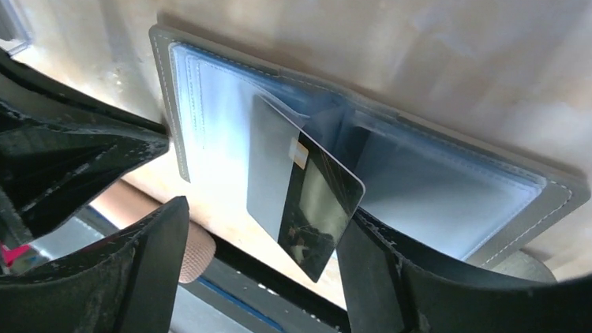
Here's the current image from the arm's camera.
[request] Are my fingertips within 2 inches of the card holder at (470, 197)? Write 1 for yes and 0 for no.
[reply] 0
